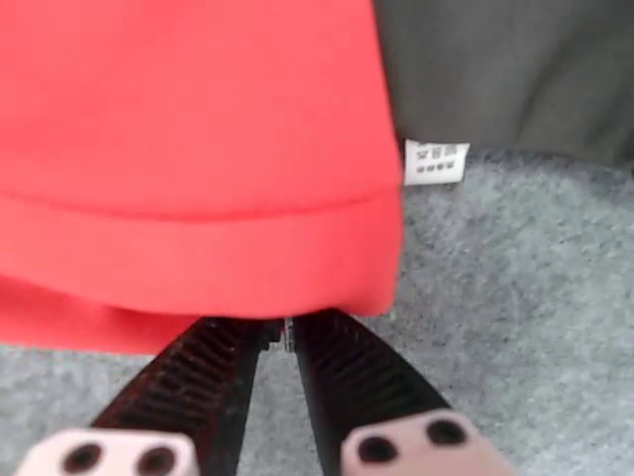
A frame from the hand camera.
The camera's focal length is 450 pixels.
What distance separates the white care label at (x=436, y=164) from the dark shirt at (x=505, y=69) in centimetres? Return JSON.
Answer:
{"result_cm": 2.6}
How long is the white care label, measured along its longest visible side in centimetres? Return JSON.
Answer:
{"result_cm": 1.5}
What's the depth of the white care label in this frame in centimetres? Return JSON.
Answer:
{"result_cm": 11.2}
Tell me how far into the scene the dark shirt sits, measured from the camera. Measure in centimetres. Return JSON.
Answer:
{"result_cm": 9.9}
